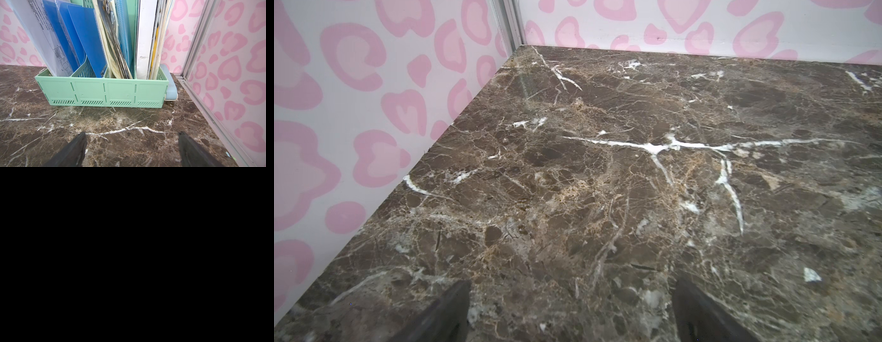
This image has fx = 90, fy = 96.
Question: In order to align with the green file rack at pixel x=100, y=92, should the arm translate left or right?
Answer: left

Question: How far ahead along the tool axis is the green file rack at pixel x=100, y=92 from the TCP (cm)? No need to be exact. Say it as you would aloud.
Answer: fifteen centimetres

